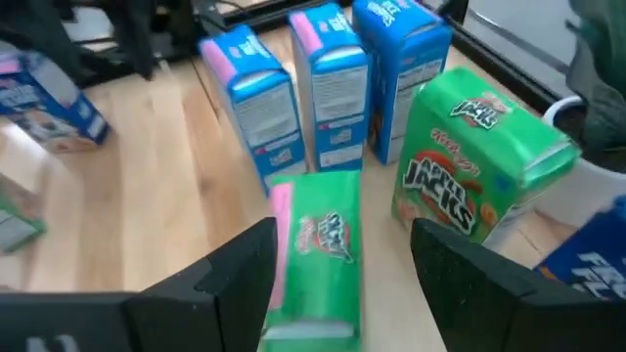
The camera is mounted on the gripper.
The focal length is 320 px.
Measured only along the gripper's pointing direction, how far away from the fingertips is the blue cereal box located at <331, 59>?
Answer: Roughly 3.9 inches
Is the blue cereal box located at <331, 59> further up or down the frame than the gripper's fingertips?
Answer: Up
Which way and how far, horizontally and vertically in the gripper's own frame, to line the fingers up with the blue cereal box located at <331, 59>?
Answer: Left by 0.1 inches, up by 2.2 inches
